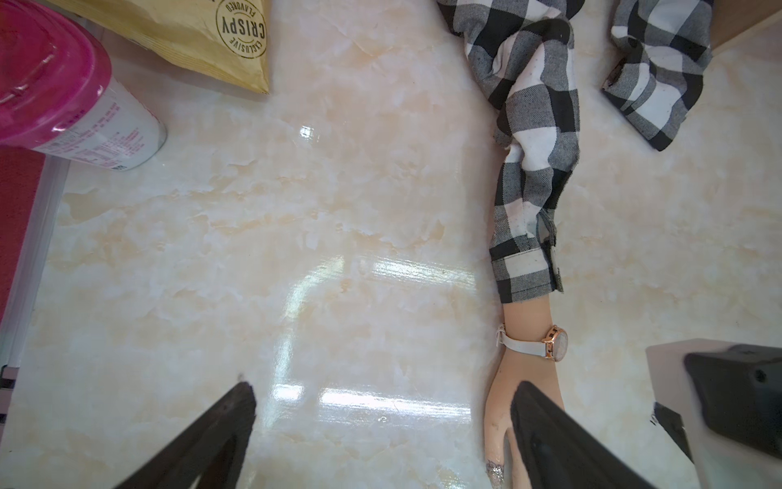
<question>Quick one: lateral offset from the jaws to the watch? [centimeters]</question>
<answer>14.9 right</answer>
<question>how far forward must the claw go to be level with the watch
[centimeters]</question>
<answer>12.0</answer>
